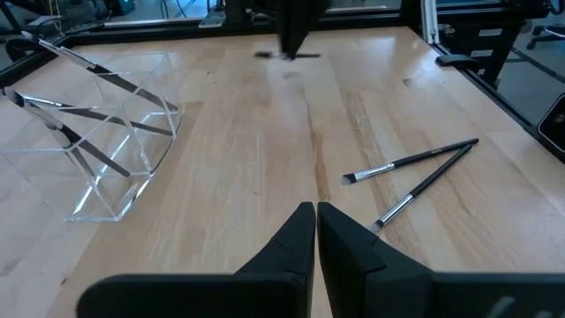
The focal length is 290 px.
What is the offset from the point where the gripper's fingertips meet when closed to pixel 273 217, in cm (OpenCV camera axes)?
(-2.0, 2.8, 13.4)

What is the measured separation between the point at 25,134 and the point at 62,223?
0.200 metres

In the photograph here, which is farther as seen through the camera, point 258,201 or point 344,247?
point 258,201

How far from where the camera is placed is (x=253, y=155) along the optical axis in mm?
307

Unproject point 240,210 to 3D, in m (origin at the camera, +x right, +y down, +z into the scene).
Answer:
(-0.039, 0.042, 0.251)

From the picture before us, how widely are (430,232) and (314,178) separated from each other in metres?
0.108

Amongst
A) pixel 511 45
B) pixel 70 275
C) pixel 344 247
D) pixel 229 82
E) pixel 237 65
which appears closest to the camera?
pixel 344 247

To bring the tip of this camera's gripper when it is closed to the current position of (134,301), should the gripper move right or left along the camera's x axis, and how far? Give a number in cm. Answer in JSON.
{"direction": "left", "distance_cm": 2.9}

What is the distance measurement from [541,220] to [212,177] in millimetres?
285

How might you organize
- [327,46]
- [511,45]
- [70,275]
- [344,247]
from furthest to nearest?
[511,45]
[327,46]
[70,275]
[344,247]

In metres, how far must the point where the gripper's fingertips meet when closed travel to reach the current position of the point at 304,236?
0.035

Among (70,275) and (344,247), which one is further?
(70,275)

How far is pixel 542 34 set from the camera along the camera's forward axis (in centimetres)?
275.6

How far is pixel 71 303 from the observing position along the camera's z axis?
0.645ft

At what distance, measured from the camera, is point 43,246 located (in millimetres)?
233

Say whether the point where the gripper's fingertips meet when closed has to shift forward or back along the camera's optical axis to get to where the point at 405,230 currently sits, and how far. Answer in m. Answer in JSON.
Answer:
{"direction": "forward", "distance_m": 0.116}

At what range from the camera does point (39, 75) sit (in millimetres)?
513

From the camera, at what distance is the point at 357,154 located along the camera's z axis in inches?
11.83

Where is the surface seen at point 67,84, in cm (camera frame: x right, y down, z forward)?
(-36.5, -13.1, 47.6)

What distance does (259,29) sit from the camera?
24.33 inches

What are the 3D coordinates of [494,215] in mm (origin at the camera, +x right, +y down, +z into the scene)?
(173, 44, 232)

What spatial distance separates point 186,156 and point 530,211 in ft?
1.060

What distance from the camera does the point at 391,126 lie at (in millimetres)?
334

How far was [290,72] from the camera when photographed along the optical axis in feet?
1.516

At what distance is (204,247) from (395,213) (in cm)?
15.8

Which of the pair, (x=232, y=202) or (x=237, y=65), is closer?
(x=232, y=202)

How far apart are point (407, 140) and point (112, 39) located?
660 mm
